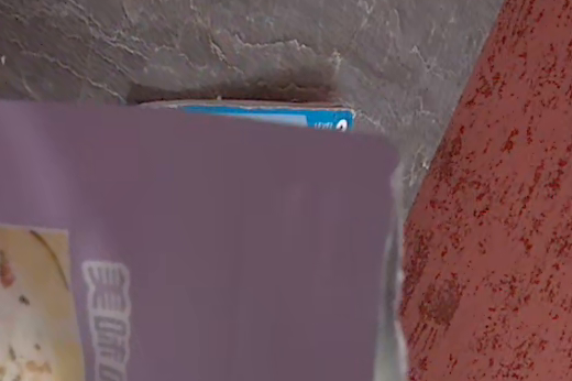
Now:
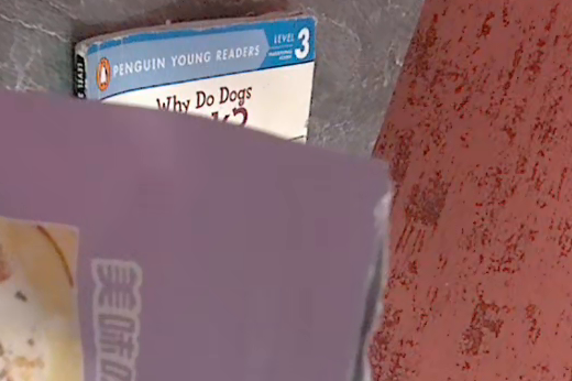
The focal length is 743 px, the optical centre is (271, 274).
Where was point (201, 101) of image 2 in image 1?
hidden
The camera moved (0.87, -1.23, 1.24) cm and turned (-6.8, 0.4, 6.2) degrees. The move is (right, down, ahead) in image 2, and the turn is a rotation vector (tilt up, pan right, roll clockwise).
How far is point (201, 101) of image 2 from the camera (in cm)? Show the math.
Match in image 1: hidden, so can't triangulate
Depth ≈ 36.3 cm
